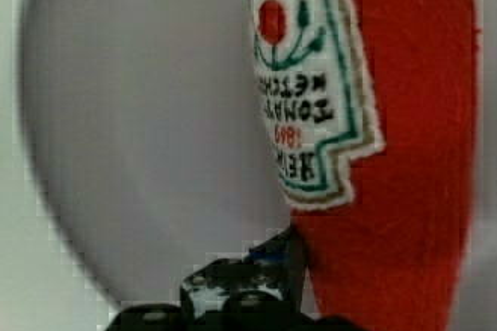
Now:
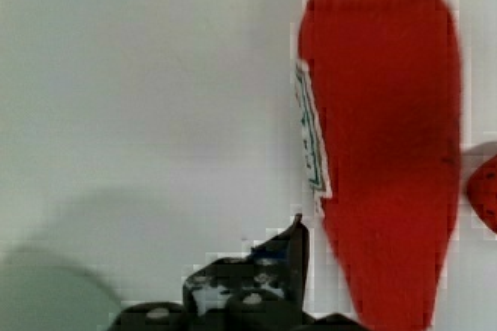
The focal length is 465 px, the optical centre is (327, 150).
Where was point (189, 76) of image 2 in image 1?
out of view
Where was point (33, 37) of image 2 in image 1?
out of view
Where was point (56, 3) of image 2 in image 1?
out of view
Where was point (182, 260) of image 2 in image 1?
out of view
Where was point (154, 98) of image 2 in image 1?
out of view
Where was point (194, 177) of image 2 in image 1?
out of view
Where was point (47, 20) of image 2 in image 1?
out of view
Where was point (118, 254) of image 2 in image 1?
out of view
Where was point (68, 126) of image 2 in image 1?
out of view
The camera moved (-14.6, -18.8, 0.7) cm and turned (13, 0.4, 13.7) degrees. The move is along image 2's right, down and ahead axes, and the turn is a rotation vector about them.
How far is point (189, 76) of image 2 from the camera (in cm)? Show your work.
Same point in image 1: out of view, so can't triangulate
Depth ~ 20.3 cm
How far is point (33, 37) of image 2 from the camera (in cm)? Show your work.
Same point in image 1: out of view, so can't triangulate
Depth ~ 20.1 cm
